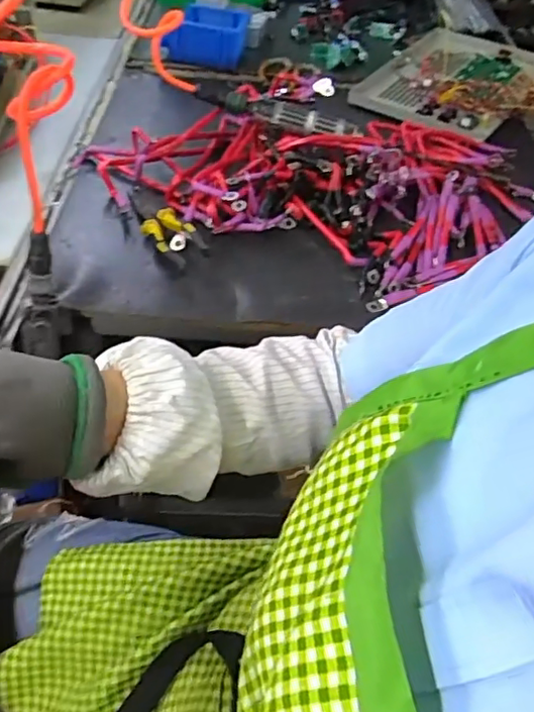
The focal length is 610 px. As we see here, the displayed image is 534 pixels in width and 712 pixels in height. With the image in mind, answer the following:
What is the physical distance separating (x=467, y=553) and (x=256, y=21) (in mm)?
1147

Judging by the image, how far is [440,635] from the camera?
0.237 metres

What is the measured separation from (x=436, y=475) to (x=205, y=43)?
38.52 inches

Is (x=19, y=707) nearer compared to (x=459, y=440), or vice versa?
(x=459, y=440)

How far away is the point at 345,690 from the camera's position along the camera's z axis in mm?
232

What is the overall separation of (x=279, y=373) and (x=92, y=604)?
309 mm

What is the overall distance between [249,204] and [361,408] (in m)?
0.479

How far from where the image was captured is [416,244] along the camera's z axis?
0.750 m

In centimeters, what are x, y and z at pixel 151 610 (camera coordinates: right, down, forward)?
(-10.1, 22.2, 53.6)

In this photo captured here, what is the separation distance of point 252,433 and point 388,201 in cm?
49.6

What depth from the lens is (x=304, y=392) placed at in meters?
0.417

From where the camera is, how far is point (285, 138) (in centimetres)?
81.3

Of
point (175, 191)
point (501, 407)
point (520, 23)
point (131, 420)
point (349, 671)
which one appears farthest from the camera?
point (520, 23)

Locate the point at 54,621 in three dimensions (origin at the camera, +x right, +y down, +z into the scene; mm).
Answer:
(-194, 241, 555)

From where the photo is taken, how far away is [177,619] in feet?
1.736

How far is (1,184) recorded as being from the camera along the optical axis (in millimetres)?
790

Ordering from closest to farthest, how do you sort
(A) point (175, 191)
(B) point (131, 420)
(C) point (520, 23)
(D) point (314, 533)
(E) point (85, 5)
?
(D) point (314, 533) < (B) point (131, 420) < (A) point (175, 191) < (E) point (85, 5) < (C) point (520, 23)

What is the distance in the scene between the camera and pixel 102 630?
53.5cm

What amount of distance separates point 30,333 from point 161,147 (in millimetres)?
315

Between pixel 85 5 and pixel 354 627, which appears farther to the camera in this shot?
pixel 85 5

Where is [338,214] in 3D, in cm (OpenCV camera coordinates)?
(9.1, -18.0, 77.5)

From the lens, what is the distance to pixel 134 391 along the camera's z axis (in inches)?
13.53

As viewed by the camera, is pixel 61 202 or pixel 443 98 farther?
pixel 443 98
